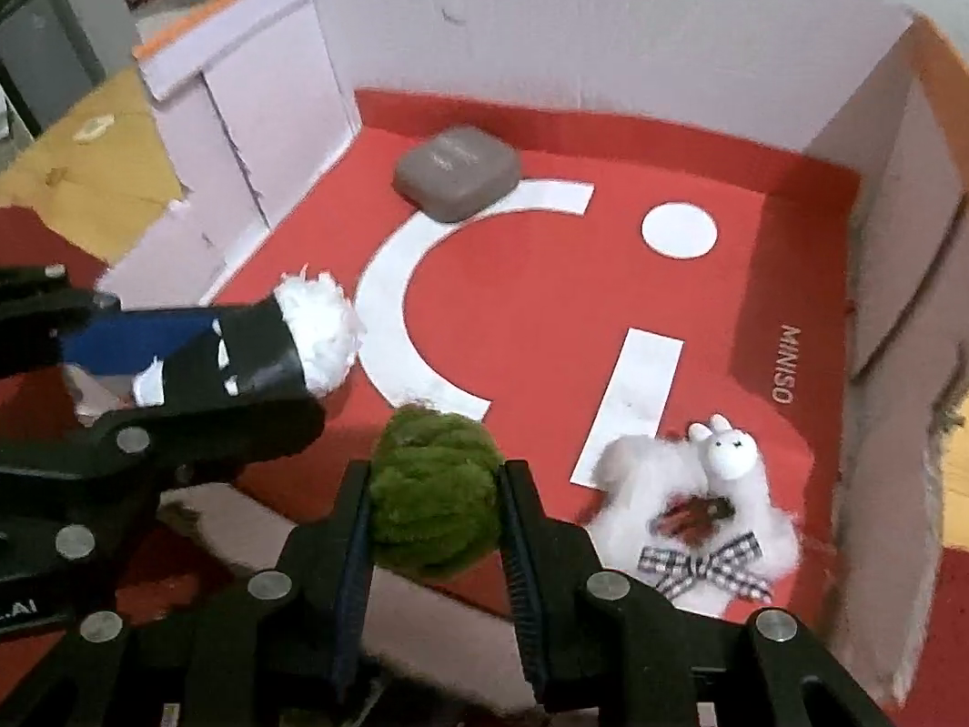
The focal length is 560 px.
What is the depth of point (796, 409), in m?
0.151
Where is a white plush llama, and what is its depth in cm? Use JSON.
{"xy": [696, 509], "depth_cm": 12.9}
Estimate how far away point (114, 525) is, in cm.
7.6
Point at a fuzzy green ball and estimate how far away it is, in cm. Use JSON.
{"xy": [436, 504], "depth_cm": 10.2}
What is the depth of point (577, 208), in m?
0.221
